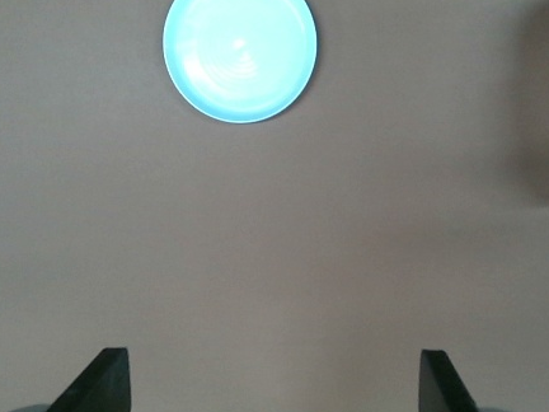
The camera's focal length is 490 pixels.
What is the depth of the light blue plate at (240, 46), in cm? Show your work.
Real span ≈ 18.4 cm
Edges: (163, 43), (315, 43)
Span in the image = 315 − 163 = 152 px
Distance from the camera = focal length × real span ÷ span in the image = 490 × 18.4 ÷ 152 = 59.3 cm
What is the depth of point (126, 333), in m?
0.679
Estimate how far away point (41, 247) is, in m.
0.662
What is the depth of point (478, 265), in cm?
64.4
